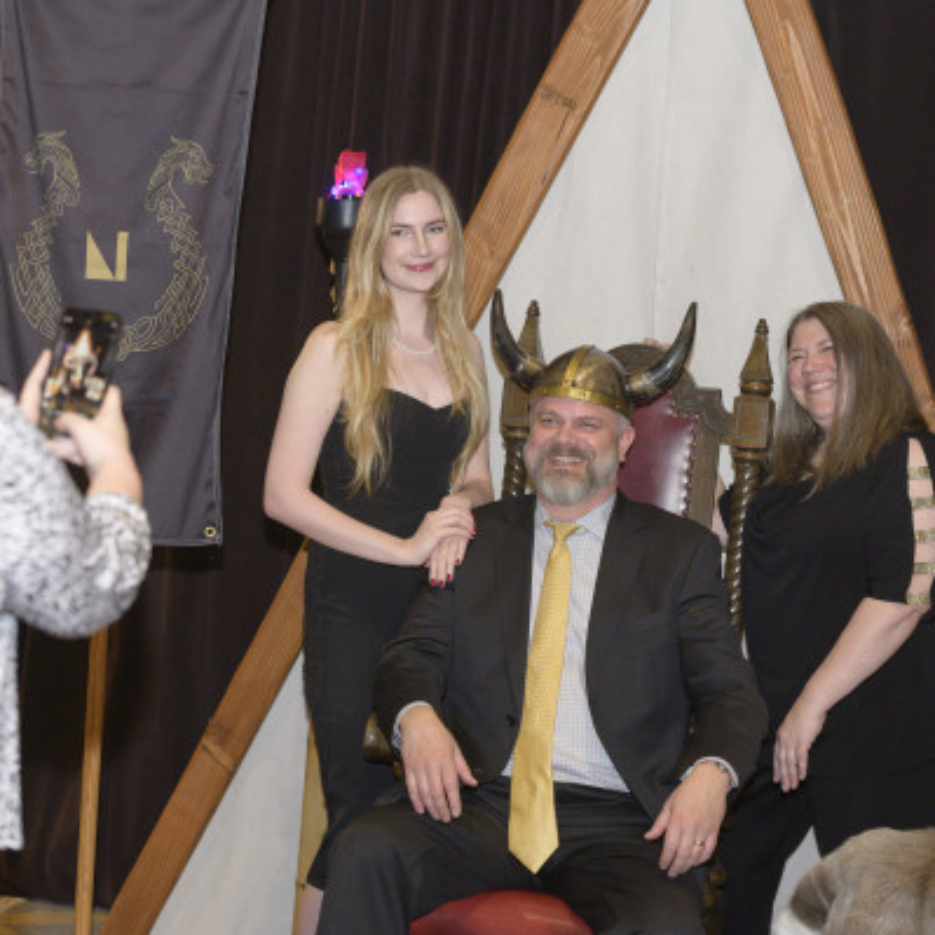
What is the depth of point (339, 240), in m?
3.668
